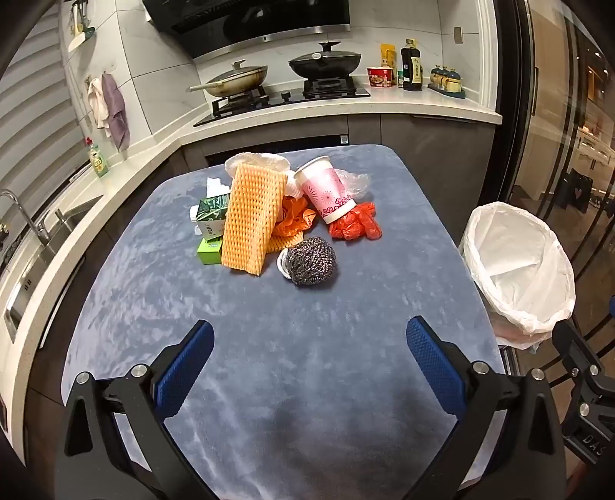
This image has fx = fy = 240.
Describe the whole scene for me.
This is a kitchen with a curved pale counter running around a large blue-grey table. A pile of mixed items, including a paper cup, plastic bags and a scourer, sits towards the back of the table, and a white-lined bin stands to the right. Two dark robot arms or grippers reach in from the bottom of the view.

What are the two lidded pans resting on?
The black gas stove

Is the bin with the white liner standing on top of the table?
No, it is beside the table

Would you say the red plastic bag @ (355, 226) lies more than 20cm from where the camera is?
Yes.

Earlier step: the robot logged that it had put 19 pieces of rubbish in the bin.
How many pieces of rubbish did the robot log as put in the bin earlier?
It logged 19 pieces of rubbish.

